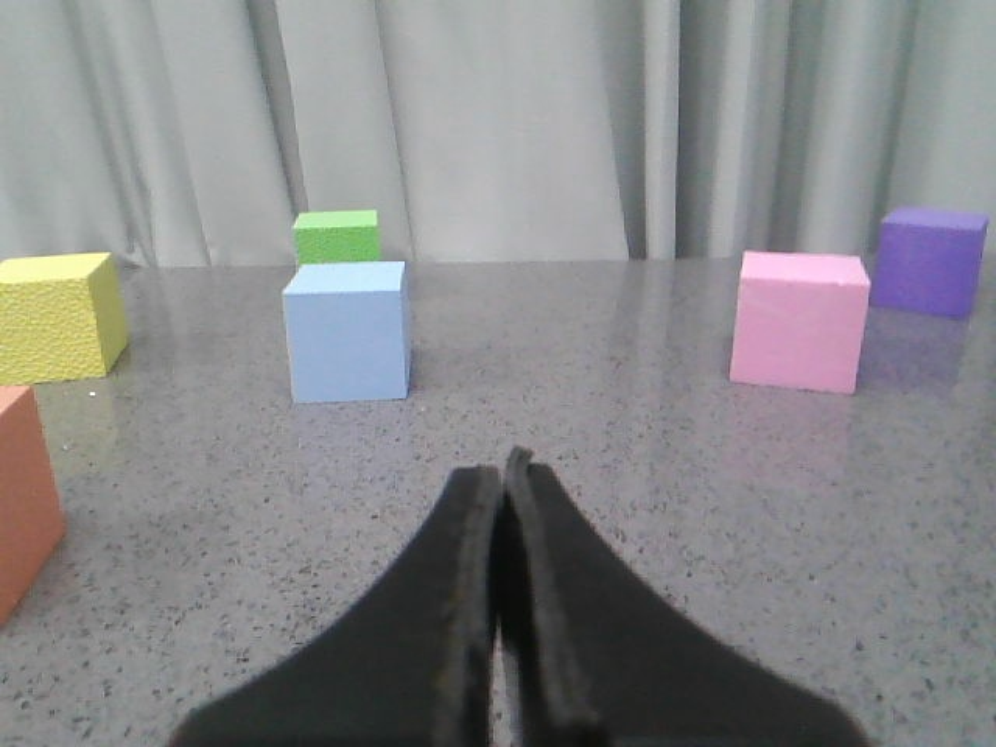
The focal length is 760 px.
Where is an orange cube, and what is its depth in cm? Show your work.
Location: (33, 525)
Endpoints: (32, 392), (32, 582)
Span in the image = 582 - 392 = 190 px
Actual span ≈ 6.7 cm
Distance = focal length × actual span / span in the image = 760 × 6.7 / 190 = 26.8 cm
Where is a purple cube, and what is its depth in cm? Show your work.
Location: (928, 263)
Endpoints: (921, 311), (936, 209)
Span in the image = √((936 - 921)² + (311 - 209)²) = 103 px
Actual span ≈ 7.3 cm
Distance = focal length × actual span / span in the image = 760 × 7.3 / 103 = 53.9 cm
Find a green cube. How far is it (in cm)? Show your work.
Location: (344, 234)
Endpoints: (296, 238), (378, 234)
Span in the image = √((378 - 296)² + (238 - 234)²) = 82 px
Actual span ≈ 5.8 cm
Distance = focal length × actual span / span in the image = 760 × 5.8 / 82 = 53.8 cm
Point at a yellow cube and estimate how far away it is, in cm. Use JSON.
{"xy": [64, 330], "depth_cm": 43.7}
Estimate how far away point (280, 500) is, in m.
0.32
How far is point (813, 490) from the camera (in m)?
0.32
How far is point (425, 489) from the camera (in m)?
0.32
